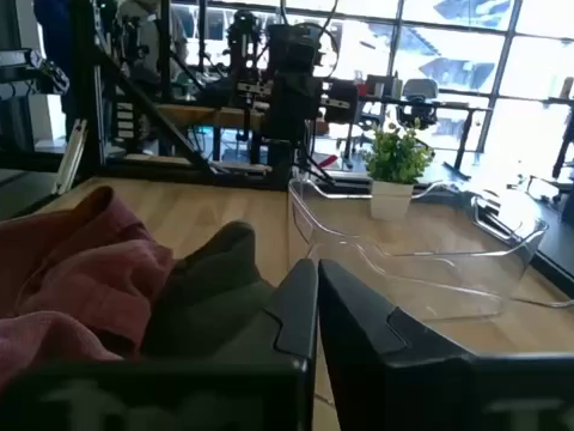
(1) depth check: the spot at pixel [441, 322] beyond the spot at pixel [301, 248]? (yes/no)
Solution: no
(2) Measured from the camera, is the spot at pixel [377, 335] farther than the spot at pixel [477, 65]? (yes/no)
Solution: no
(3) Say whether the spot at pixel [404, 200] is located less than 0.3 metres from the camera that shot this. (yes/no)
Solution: no
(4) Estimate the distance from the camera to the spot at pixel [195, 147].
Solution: 0.743 metres
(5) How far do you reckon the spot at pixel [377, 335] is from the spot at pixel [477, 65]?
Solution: 4.882 metres
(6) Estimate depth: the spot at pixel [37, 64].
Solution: 0.827 metres
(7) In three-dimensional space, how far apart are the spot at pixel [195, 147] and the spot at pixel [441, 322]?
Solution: 0.533 metres
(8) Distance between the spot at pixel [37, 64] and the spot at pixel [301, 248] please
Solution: 0.723 metres
